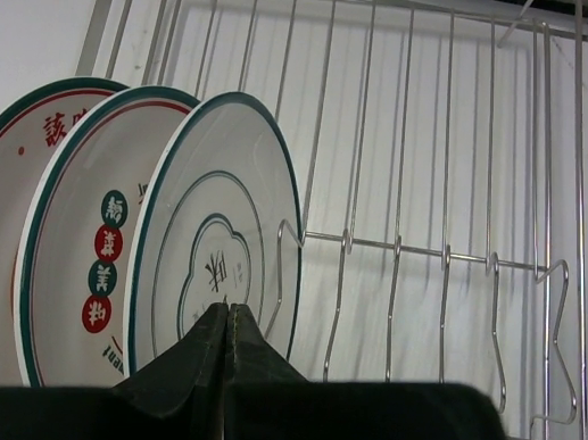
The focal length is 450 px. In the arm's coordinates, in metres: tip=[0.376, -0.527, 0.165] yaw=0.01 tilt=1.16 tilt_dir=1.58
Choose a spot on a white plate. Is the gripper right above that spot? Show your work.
White plate: at (222, 191)
Spot straight below the gripper: (241, 351)
Gap right in the image ≈ -0.005 m
Gap up in the image ≈ 0.063 m
Image right, in the arm's axes = (cos(yaw), sin(yaw)) = (cos(0.01), sin(0.01)) = (1.000, 0.010)
Image up, in the arm's axes = (-sin(yaw), cos(yaw)) = (-0.010, 1.000)
Move = gap right × image right + gap up × image up = -0.005 × (1.000, 0.010) + 0.063 × (-0.010, 1.000) = (-0.006, 0.063) m
Goal = tip + move = (0.376, -0.527) + (-0.006, 0.063) = (0.370, -0.464) m
Length of the move = √((-0.006)² + 0.063²) = 0.063 m
Lined up (within 0.02 m)? 0.063 ≥ 0.02, so no
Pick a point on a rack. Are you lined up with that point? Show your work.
Rack: at (222, 38)
Spot straight below the gripper: (241, 351)
Gap right in the image ≈ -0.014 m
Gap up in the image ≈ 0.243 m
Image right, in the arm's axes = (cos(yaw), sin(yaw)) = (cos(0.01), sin(0.01)) = (1.000, 0.010)
Image up, in the arm's axes = (-sin(yaw), cos(yaw)) = (-0.010, 1.000)
Move = gap right × image right + gap up × image up = -0.014 × (1.000, 0.010) + 0.243 × (-0.010, 1.000) = (-0.016, 0.243) m
Goal = tip + move = (0.376, -0.527) + (-0.016, 0.243) = (0.360, -0.284) m
Length of the move = √((-0.016)² + 0.243²) = 0.244 m
Lined up (within 0.02 m)? 0.244 ≥ 0.02, so no
